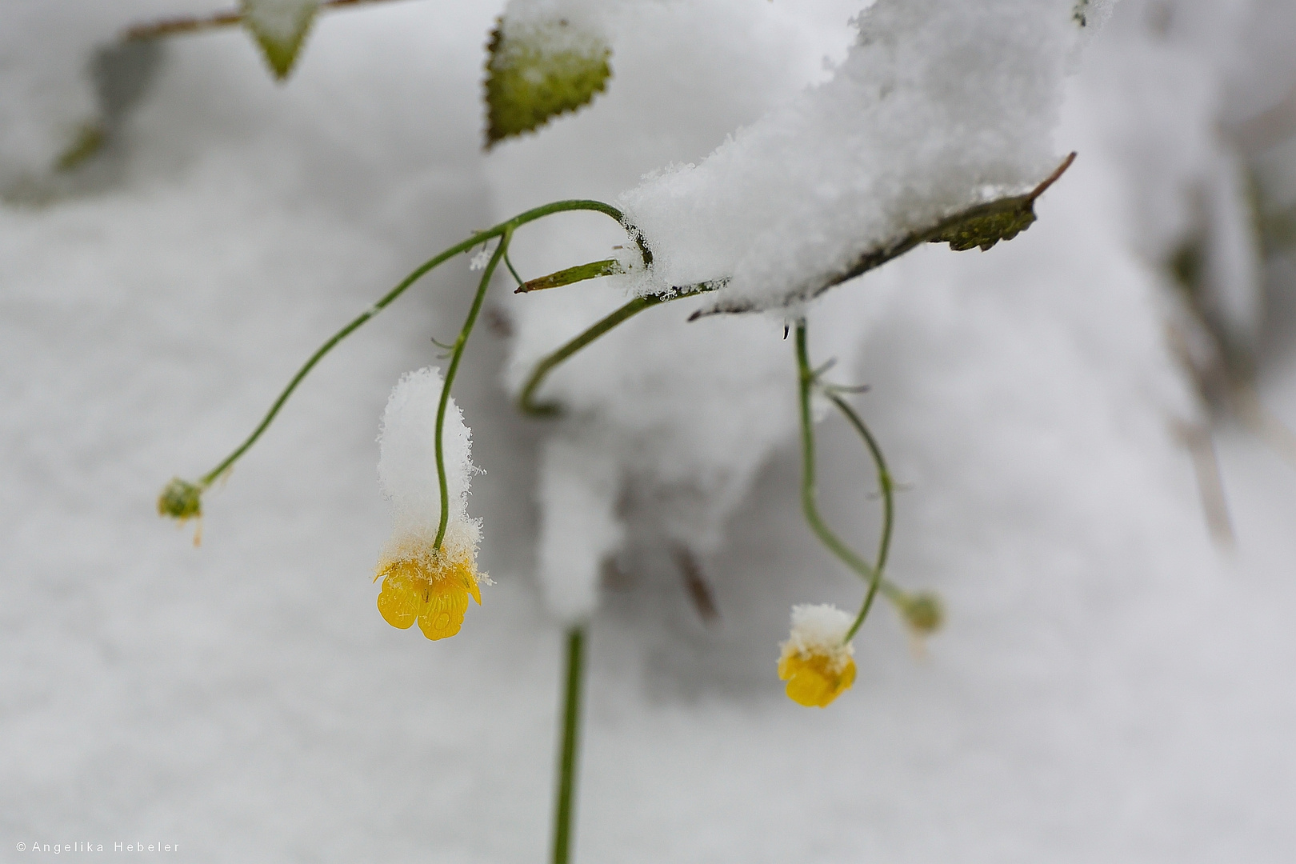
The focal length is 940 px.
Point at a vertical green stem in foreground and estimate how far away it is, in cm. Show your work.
Location: (455, 370)
Opposite edges: (432, 548), (504, 227)
Size in pixels = √((504 - 432)² + (548 - 227)²) = 329 px
True size ≈ 4.3 cm
Distance = focal length × true size / size in pixels = 940 × 4.3 / 329 = 12.3 cm
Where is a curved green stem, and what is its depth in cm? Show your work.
Location: (401, 289)
Opposite edges: (198, 483), (587, 200)
Size in pixels = √((587 - 198)² + (483 - 200)²) = 481 px
True size ≈ 6.5 cm
Distance = focal length × true size / size in pixels = 940 × 6.5 / 481 = 12.7 cm
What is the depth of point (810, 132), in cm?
12.2
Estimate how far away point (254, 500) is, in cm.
19.1
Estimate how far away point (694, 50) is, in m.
0.17
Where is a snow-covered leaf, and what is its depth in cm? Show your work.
Location: (945, 231)
Opposite edges: (692, 316), (1074, 161)
Size in pixels = √((1074 - 692)² + (316 - 161)²) = 412 px
True size ≈ 4.8 cm
Distance = focal length × true size / size in pixels = 940 × 4.8 / 412 = 11.0 cm
